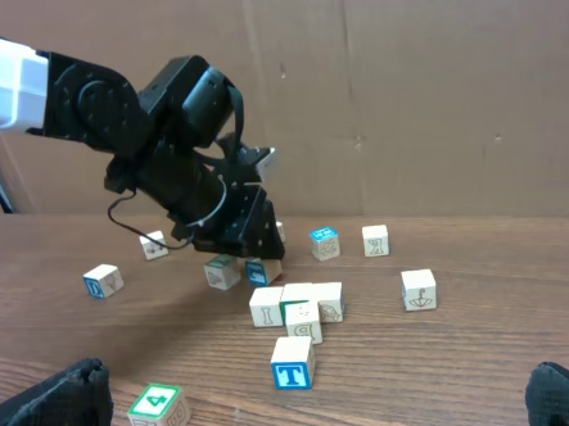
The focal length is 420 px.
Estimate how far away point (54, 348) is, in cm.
43.1
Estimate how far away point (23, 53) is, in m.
0.27
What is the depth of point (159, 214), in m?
0.76
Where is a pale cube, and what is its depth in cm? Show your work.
Pixel: (103, 277)
Opposite edges: (87, 289), (119, 273)
Span in pixels = sqrt((119 - 87)^2 + (289 - 273)^2) = 36 px
Physical span ≈ 4.3 cm
Depth = focal length * physical span / span in pixels = 420 * 4.3 / 36 = 50.2 cm
